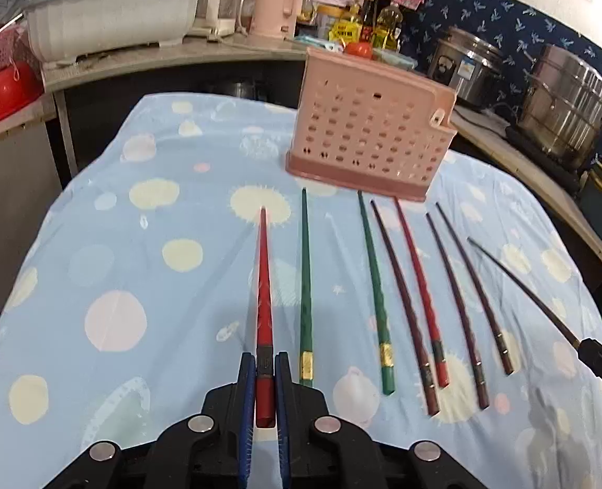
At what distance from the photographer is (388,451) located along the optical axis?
6.4 cm

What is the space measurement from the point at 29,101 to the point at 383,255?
2.578ft

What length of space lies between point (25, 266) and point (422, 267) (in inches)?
14.86

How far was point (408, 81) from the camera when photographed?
29.2 cm

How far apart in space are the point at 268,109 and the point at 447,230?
330 mm

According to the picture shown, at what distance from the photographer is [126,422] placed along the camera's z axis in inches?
5.76

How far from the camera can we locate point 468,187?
18.88 inches

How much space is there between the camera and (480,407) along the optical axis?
207 millimetres

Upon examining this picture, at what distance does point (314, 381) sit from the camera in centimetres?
20.1

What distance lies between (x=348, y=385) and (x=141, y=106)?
501mm

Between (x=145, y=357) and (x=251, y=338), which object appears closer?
(x=145, y=357)

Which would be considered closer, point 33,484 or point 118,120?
point 33,484

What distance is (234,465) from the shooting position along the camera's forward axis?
5.6 cm

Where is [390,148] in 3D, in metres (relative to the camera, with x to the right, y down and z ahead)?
(0.105, -0.112, 0.355)

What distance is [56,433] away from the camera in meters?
0.124

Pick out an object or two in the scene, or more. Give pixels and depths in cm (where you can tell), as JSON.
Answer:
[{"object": "pink kettle", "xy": [276, 3], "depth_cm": 81.8}, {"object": "red chopstick", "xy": [264, 298]}, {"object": "pink perforated utensil holder", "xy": [368, 121], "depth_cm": 33.1}, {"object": "grey tub", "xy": [118, 16]}]

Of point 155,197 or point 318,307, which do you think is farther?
point 155,197

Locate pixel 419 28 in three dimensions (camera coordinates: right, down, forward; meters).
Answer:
(0.567, -0.999, 1.169)
